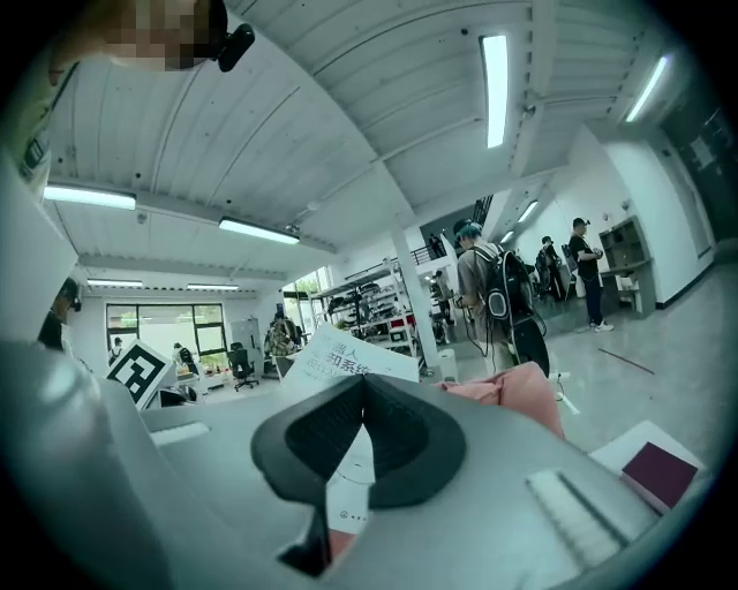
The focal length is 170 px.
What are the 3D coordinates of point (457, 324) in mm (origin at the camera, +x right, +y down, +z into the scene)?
(2198, 861, 3841)

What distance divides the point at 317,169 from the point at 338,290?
83.54 inches

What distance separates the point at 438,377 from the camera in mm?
2141

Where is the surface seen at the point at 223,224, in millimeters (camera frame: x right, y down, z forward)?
(-1605, -728, 1589)

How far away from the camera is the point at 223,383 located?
348.7cm

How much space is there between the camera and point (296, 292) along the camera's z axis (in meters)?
4.598

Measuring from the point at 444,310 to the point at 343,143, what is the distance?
4.079 metres

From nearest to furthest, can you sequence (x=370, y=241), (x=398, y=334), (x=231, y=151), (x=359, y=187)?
(x=231, y=151) → (x=359, y=187) → (x=398, y=334) → (x=370, y=241)

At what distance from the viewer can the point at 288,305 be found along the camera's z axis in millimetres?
4584

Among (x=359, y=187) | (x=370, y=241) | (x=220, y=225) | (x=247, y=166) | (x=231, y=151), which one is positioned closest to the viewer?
(x=231, y=151)

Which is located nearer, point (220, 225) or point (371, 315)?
point (220, 225)

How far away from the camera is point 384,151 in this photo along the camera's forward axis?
1.678 m

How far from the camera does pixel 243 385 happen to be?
3483 mm

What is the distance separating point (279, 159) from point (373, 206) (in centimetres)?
161.0

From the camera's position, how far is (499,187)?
2.228 m

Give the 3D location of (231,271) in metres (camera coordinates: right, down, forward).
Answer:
(-2.969, -0.377, 3.314)

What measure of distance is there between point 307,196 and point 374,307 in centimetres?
191.9

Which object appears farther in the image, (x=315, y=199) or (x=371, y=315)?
(x=371, y=315)

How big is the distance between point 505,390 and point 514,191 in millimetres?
3711

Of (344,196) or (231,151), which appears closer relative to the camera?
(231,151)

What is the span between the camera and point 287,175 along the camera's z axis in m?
1.689

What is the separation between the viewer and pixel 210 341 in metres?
3.816

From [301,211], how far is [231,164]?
3.893 ft
